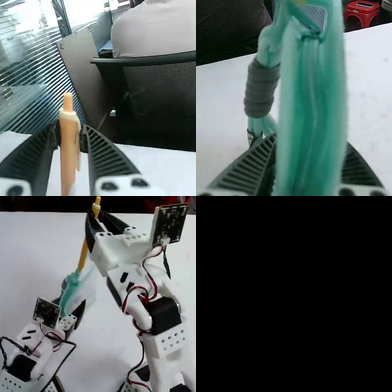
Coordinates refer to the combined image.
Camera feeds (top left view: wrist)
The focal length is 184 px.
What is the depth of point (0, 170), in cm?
8.4
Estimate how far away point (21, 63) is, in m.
0.91
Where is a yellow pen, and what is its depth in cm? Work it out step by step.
Position in the image: (67, 159)
Endpoints: (69, 92), (71, 188)
Size in the image = √((71 - 69)² + (188 - 92)²) = 96 px
Physical size ≈ 7.9 cm
Distance = focal length × physical size / size in the image = 184 × 7.9 / 96 = 15.1 cm
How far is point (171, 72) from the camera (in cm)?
56.3
